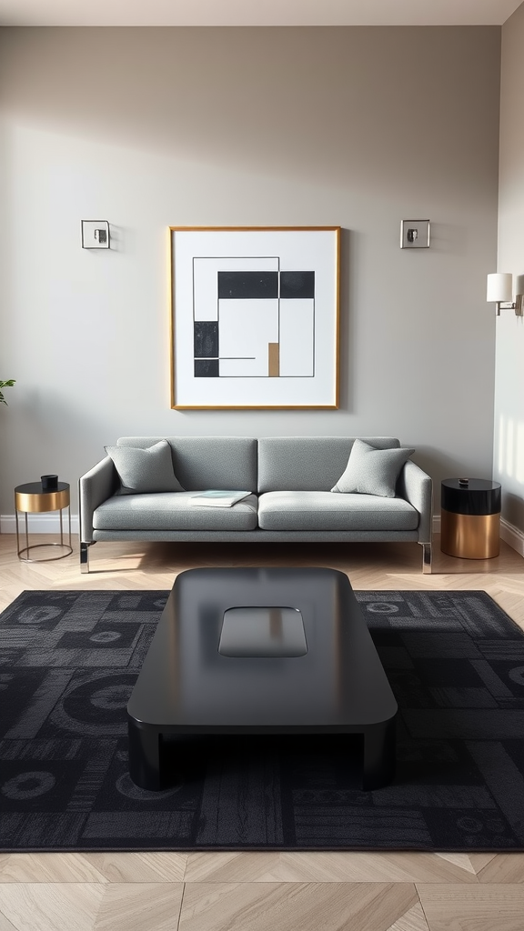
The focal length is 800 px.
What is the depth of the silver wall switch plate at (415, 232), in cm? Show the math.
Edges: (400, 234), (430, 234)
Physical size ≈ 19.1 cm
Size in pixels = 430 − 400 = 30 px
Depth = focal length × physical size / size in pixels = 800 × 19.1 / 30 = 509.3 cm
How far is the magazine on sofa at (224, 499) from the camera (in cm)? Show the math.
Edges: (190, 497), (246, 498)
Physical size ≈ 32.8 cm
Size in pixels = √((246 − 190)² + (498 − 497)²) = 56 px
Depth = focal length × physical size / size in pixels = 800 × 32.8 / 56 = 468.6 cm
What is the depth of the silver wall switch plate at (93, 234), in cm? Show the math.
Edges: (95, 220), (95, 249)
Physical size ≈ 18.9 cm
Size in pixels = 249 − 220 = 29 px
Depth = focal length × physical size / size in pixels = 800 × 18.9 / 29 = 521.4 cm
